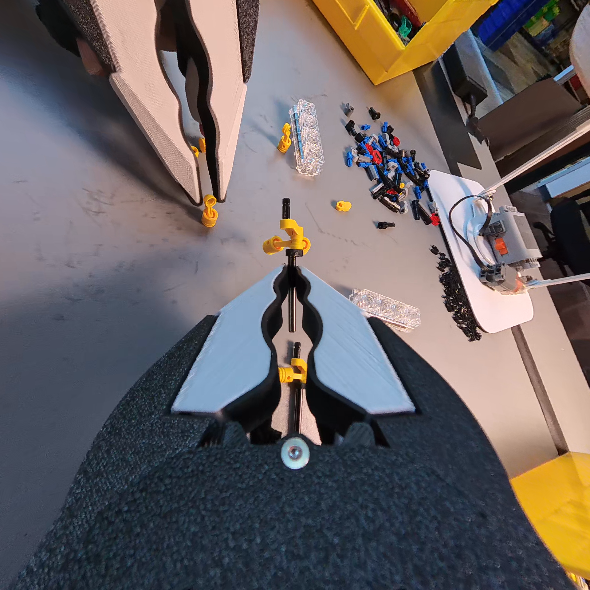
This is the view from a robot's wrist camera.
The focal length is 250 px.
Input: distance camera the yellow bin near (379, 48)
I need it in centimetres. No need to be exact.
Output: 29
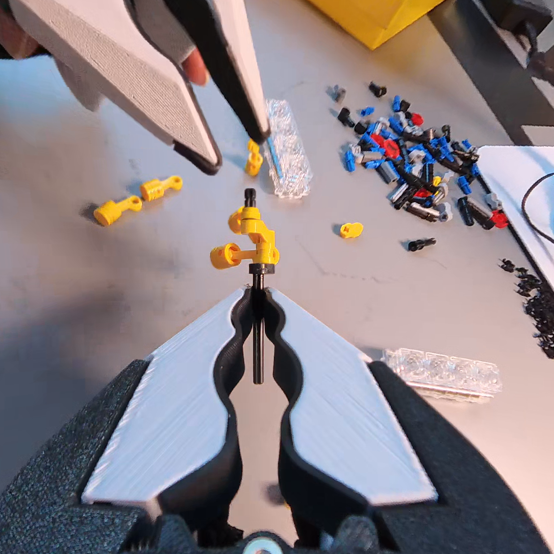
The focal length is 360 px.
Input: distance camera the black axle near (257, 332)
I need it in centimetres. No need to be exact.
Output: 14
